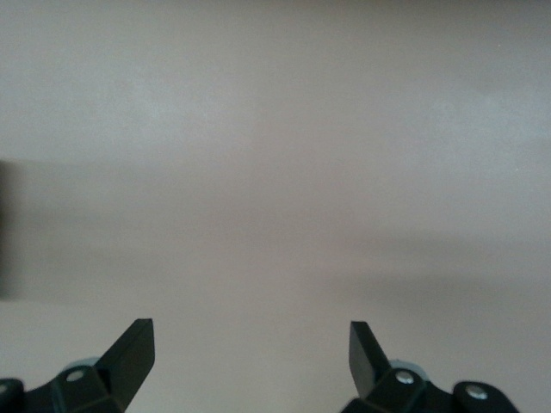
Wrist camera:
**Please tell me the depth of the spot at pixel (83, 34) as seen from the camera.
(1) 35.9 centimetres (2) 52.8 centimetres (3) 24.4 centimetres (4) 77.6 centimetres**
(2)

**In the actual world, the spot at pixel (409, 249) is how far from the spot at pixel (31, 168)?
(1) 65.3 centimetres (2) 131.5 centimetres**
(1)

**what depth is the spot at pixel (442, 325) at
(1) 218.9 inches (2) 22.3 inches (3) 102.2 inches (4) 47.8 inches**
(2)

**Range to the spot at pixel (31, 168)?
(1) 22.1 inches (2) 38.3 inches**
(1)

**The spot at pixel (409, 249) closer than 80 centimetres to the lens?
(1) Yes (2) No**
(1)

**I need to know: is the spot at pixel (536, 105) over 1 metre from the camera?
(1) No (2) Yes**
(1)

